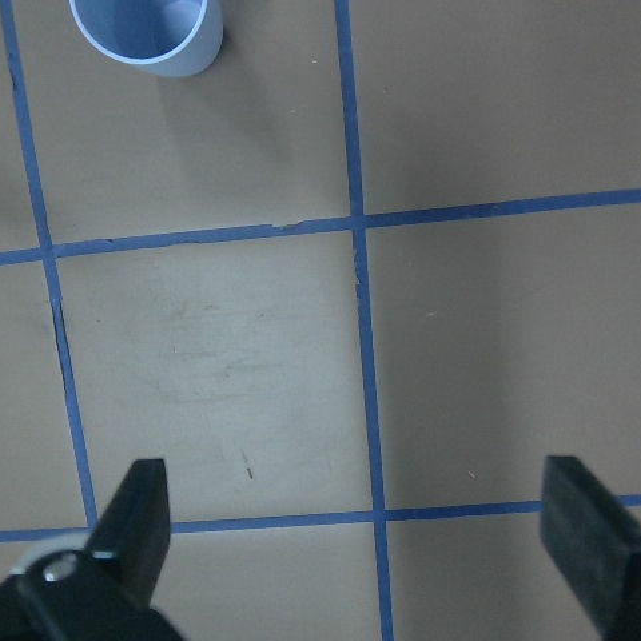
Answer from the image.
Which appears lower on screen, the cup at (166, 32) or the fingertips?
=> the fingertips
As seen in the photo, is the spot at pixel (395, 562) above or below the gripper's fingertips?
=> below
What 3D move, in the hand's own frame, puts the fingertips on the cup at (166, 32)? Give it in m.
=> 0.119 metres left, 0.177 metres up, 0.319 metres forward
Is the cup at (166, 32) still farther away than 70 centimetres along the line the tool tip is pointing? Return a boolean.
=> false
